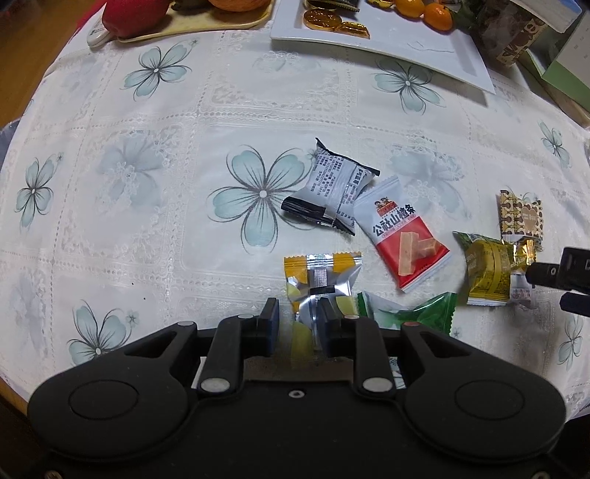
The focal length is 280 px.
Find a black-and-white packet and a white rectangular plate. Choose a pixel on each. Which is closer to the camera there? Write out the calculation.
Black-and-white packet: pixel (332, 184), depth: about 17.4 cm
White rectangular plate: pixel (387, 48), depth: about 20.9 cm
Depths: 17.4 < 20.9
Answer: black-and-white packet
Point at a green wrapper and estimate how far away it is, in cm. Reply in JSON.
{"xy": [416, 313], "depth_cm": 15.7}
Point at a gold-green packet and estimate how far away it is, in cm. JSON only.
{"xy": [486, 272], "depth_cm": 16.5}
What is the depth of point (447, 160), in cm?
21.2
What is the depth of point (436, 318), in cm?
15.4
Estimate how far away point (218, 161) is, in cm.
19.7
